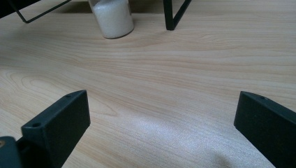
(1) If I'm looking through this camera, how far away is the jar @ (112, 17)? I need it in mm. Roughly is fine. Digits only.
Solution: 292
(2) If I'm looking through this camera, how far away is the point at (245, 50)? I need it in mm. Roughly is fine. Digits only.
Solution: 230
(3) If I'm looking through this camera, how far away is the point at (106, 21)? I need it in mm. Roughly is fine. Digits only.
Solution: 297
(4) If I'm looking through this camera, how far away is the point at (260, 29)? I need it in mm. Roughly is fine. Digits only.
Solution: 262
(5) If I'm looking through this camera, how far away is the point at (254, 127)? I need it in mm. Roughly is fine. Digits only.
Solution: 79
(6) If I'm looking through this camera, how far away is the point at (22, 55)? I need it in mm. Roughly is fine. Digits only.
Solution: 334
(7) Depth to the point at (164, 45), please. I need it in mm. Roughly is fine. Digits only.
Solution: 274
(8) depth from camera for the point at (277, 40)
I need it in mm. Roughly is fine. Digits only.
Solution: 235
